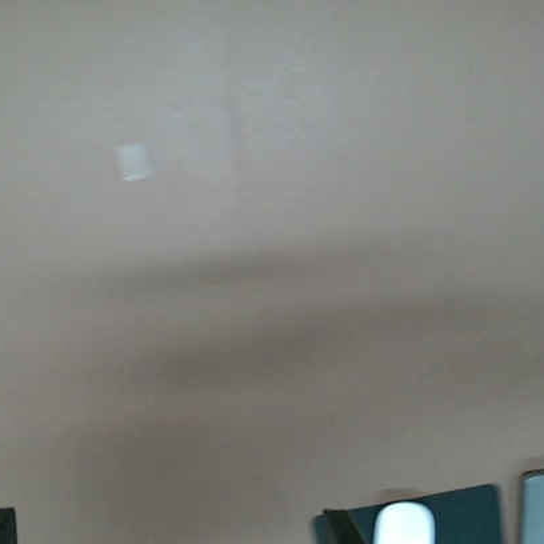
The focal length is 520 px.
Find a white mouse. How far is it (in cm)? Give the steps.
Location: (404, 532)
Opposite edges: (375, 534), (435, 541)
Size in pixels = √((435 − 375)² + (541 − 534)²) = 60 px
Actual size ≈ 6.6 cm
Distance from the camera = focal length × actual size ÷ size in pixels = 520 × 6.6 ÷ 60 = 57.2 cm
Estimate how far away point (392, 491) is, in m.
0.557
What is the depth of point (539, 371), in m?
0.515
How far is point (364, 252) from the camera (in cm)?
48.9
